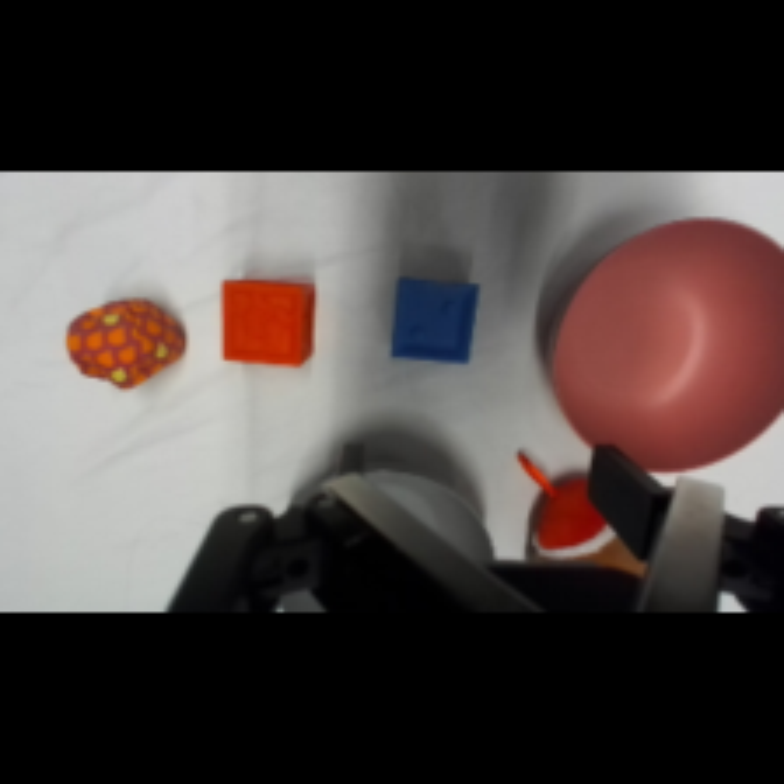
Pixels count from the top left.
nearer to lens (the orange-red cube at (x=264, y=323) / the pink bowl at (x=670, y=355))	orange-red cube
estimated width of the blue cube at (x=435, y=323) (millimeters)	54
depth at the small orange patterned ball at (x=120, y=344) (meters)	0.296
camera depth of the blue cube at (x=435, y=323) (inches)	11.8
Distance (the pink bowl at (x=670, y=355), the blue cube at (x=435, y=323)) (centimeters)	20.5
